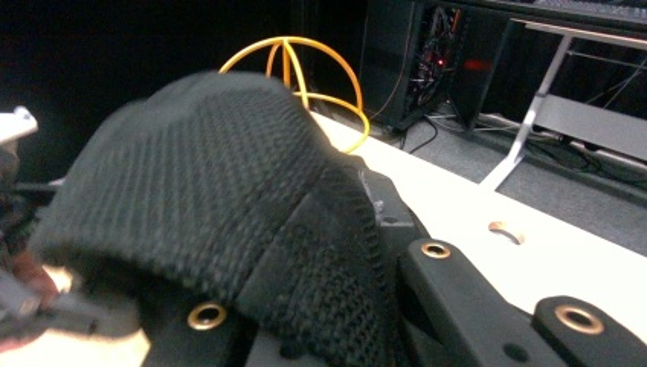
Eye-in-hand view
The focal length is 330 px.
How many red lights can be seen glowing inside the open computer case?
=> One bright one
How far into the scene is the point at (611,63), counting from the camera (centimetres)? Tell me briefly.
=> Looks like 148 centimetres.
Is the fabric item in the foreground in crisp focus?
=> No, it looks a bit soft and blurry up close.
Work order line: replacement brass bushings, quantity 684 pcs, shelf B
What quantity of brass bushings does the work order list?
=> 684 pcs
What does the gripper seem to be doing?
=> Handling a dark fabric item
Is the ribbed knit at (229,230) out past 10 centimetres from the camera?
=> No
